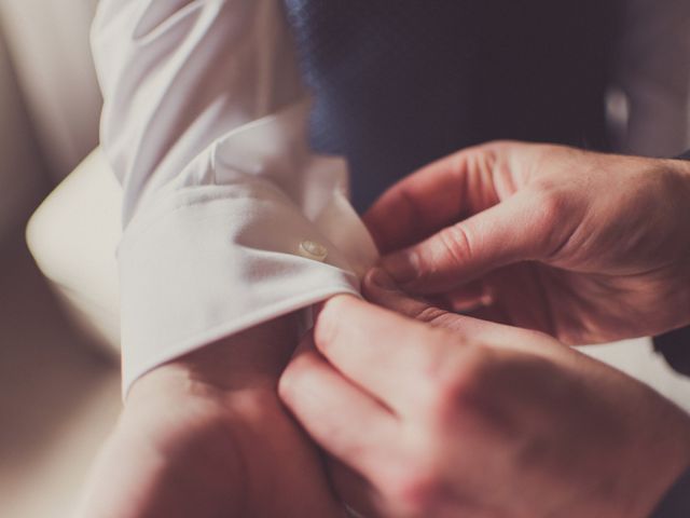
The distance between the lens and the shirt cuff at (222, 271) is 340 millimetres.
